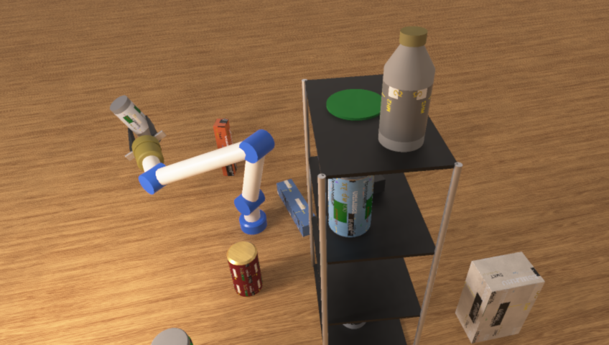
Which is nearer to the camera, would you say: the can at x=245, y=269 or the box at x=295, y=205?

When the can at x=245, y=269 and the box at x=295, y=205 are compared by distance to the camera, the closer is the can.

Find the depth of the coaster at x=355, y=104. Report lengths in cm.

Relative to the camera, the coaster at x=355, y=104 sits at a depth of 62.5 centimetres.

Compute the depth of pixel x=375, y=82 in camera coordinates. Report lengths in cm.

The distance from the camera to pixel x=375, y=82 is 68.8 centimetres.

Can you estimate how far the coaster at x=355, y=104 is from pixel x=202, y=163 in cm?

A string stretched from pixel x=202, y=163 to the coaster at x=355, y=104 would measure 45.3 centimetres.

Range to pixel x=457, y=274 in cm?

Pixel x=457, y=274 lies at roughly 97.1 centimetres from the camera.

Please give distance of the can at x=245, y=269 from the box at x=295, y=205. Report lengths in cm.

A string stretched from the can at x=245, y=269 to the box at x=295, y=205 would measure 28.8 centimetres.

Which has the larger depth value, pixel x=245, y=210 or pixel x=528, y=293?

Checking pixel x=245, y=210 against pixel x=528, y=293, the farther from the camera turns out to be pixel x=245, y=210.

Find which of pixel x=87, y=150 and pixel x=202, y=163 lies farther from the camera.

Of the two, pixel x=87, y=150 and pixel x=202, y=163, the farther is pixel x=87, y=150.

